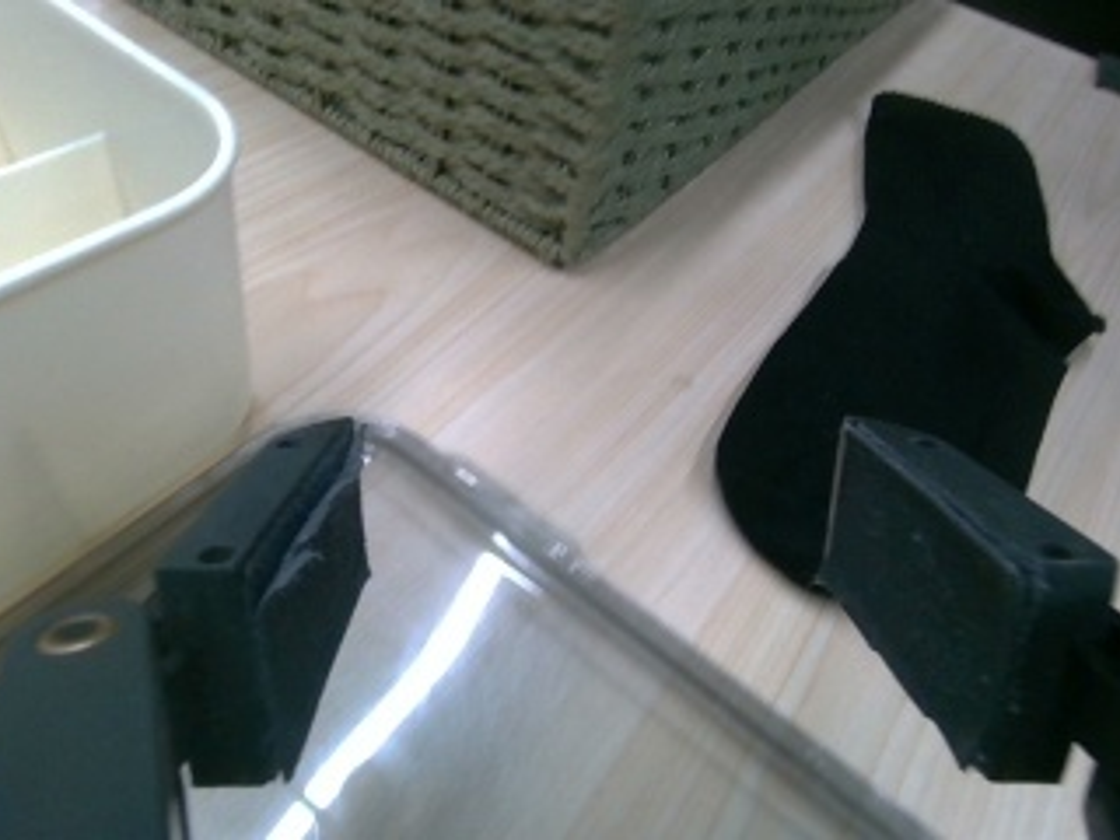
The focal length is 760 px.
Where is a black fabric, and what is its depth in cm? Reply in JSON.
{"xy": [943, 323], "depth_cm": 24.7}
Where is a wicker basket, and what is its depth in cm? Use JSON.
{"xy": [554, 106], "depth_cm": 21.0}
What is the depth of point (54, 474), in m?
0.139
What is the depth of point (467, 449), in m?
0.197
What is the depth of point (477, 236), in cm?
25.1
